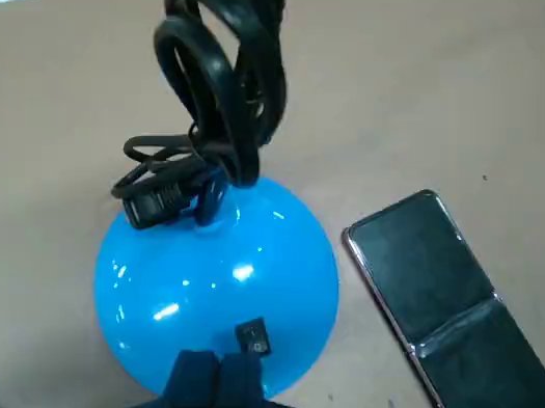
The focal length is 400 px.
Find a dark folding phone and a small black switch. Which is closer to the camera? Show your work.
Dark folding phone: at (459, 338), depth ≈ 24.4 cm
Small black switch: at (253, 335), depth ≈ 19.7 cm
Compare the depths: 19.7 < 24.4
Closer: small black switch
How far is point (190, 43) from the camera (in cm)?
7.8
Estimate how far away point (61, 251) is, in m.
0.225
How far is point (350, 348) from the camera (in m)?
0.239
